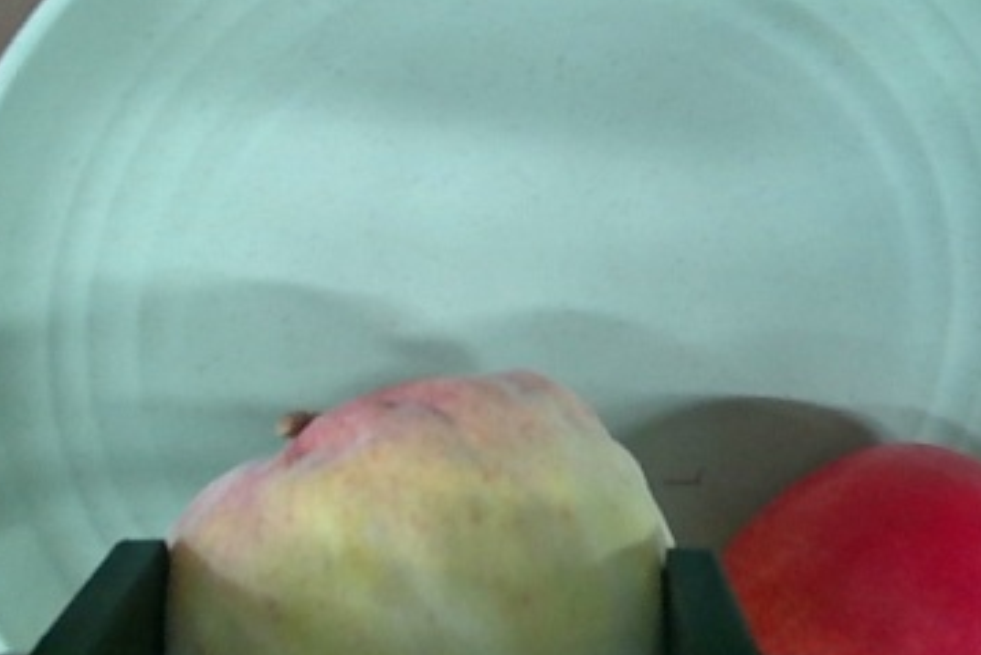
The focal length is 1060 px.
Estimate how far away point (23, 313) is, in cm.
18.4
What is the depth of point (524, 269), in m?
0.200
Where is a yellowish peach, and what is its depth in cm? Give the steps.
Pixel: (426, 609)
Opposite edges: (171, 616), (659, 616)
Size in the image = 659 − 171 = 488 px
Real size ≈ 6.4 cm
Depth = focal length × real size / size in the image = 1060 × 6.4 / 488 = 13.9 cm
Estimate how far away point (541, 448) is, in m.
0.144
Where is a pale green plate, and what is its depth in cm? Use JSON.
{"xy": [543, 86], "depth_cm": 19.0}
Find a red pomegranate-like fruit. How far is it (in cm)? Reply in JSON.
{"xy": [941, 596], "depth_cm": 16.8}
